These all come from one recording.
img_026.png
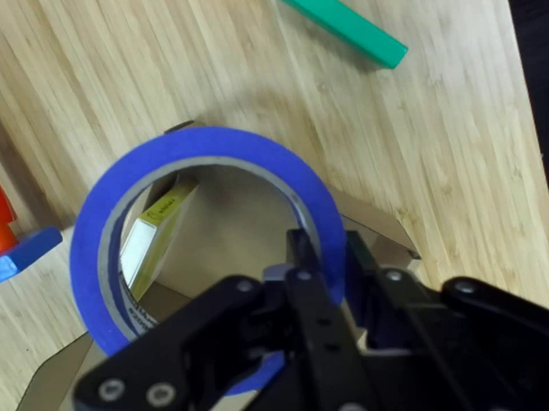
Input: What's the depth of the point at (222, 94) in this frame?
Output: ~307 mm
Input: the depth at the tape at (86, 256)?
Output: ~147 mm
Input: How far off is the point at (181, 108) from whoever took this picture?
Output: ~312 mm
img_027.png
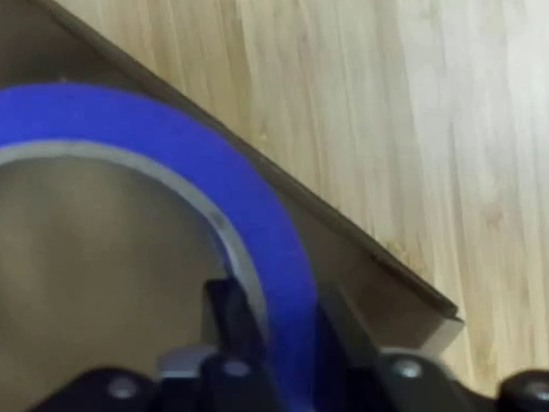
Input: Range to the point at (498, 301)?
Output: ~300 mm
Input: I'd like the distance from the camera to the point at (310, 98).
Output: ~276 mm
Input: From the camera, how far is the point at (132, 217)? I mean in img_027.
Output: ~270 mm
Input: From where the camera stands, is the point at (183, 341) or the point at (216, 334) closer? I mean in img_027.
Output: the point at (216, 334)
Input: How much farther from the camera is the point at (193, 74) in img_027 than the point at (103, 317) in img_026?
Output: 118 mm
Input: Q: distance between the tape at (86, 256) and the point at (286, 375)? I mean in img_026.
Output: ~92 mm
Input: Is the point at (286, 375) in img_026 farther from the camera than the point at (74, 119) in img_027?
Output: no
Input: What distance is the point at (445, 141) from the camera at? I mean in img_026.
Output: ~311 mm
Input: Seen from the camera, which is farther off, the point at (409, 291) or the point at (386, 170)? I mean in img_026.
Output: the point at (386, 170)
